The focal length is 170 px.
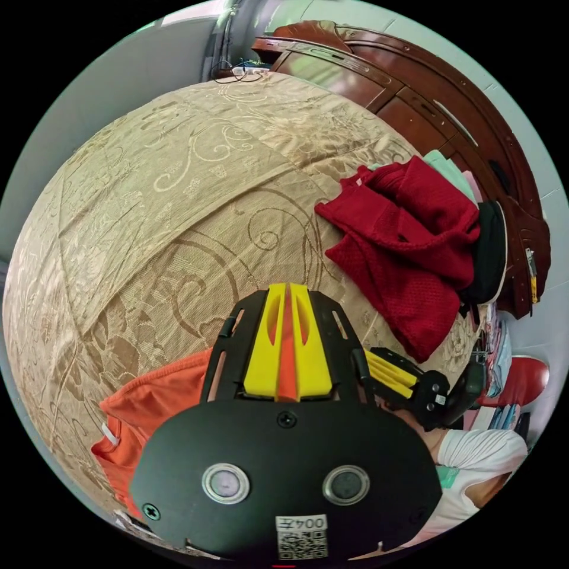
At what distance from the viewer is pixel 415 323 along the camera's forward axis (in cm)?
26.6

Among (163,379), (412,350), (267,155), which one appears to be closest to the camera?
(163,379)

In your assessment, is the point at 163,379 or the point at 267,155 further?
the point at 267,155

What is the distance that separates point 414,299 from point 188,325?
1.363 feet

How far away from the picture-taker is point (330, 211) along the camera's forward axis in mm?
293

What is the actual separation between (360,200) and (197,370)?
42.9cm

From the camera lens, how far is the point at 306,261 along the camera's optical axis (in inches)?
11.61

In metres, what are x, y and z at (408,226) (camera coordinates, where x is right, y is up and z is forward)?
(0.242, 0.127, 0.269)

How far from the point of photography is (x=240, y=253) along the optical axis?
265 mm

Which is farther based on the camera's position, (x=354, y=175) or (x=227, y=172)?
(x=354, y=175)

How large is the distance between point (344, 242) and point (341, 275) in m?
0.07

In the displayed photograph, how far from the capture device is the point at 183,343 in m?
0.22

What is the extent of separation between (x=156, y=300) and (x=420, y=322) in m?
0.48

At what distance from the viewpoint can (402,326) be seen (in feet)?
0.90

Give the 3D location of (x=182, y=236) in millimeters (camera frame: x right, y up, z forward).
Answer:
(-181, 90, 244)

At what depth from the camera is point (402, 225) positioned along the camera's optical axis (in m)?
0.27

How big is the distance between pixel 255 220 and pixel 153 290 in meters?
0.21

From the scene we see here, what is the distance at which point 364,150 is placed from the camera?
436 millimetres

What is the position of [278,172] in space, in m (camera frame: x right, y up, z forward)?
(-0.022, 0.259, 0.318)

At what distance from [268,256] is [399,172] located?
1.249ft

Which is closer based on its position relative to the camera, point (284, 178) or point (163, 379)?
point (163, 379)

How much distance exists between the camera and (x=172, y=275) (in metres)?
0.23

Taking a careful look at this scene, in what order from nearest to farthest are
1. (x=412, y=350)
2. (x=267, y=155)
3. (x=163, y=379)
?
(x=163, y=379), (x=412, y=350), (x=267, y=155)
